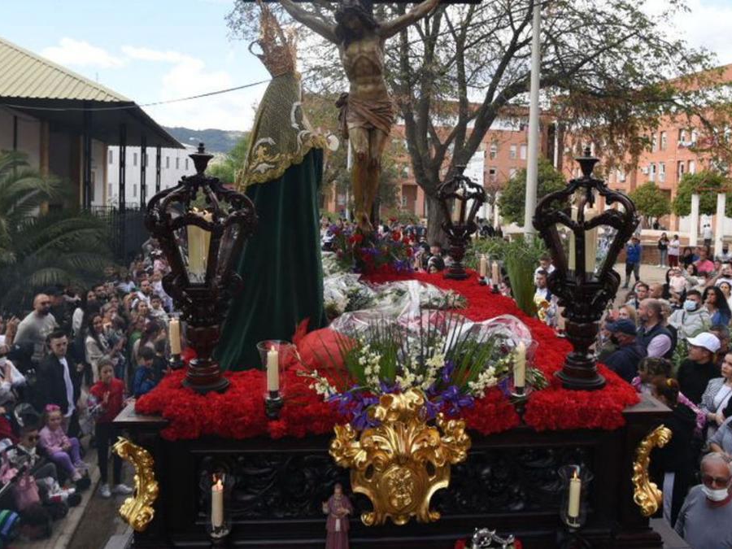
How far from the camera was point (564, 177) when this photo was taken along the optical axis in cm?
3763

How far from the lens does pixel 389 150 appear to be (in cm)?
4321

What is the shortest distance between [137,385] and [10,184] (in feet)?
23.9

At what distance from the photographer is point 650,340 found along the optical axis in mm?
8346

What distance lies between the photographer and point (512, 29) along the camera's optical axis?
20.8 m

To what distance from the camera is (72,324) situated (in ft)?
35.6

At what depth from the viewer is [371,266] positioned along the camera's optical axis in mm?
8416

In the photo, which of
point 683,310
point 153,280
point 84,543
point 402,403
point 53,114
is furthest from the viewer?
point 53,114

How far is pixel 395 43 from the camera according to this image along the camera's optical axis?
20.5m

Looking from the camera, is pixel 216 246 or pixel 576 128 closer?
pixel 216 246

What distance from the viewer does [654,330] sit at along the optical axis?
8.45 meters

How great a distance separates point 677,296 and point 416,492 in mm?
9923

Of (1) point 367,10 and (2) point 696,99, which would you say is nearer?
(1) point 367,10

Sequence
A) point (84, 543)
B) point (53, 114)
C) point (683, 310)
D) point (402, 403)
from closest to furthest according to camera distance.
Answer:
1. point (402, 403)
2. point (84, 543)
3. point (683, 310)
4. point (53, 114)

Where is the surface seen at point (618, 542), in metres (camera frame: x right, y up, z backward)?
(1.40, -1.48, -4.37)

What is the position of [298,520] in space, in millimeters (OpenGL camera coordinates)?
(-371, -1344, -4288)

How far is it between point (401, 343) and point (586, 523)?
1436 millimetres

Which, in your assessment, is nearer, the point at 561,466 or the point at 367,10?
the point at 561,466

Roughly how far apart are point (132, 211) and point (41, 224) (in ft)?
41.4

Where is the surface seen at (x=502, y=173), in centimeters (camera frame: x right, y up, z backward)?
(1320, 978, -7650)

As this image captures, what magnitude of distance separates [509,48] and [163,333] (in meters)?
14.7

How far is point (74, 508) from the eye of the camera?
25.1ft

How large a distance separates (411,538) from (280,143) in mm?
2739
